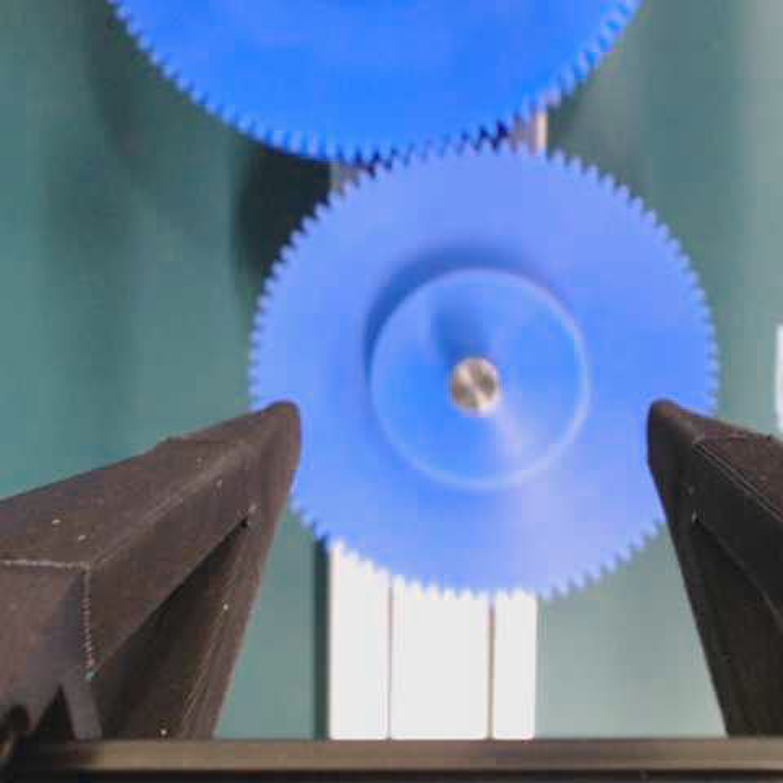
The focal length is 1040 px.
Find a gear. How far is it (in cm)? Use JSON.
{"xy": [485, 372], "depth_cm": 24.2}
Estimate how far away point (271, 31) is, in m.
0.272
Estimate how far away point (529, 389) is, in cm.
25.9
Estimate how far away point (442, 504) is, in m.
0.271
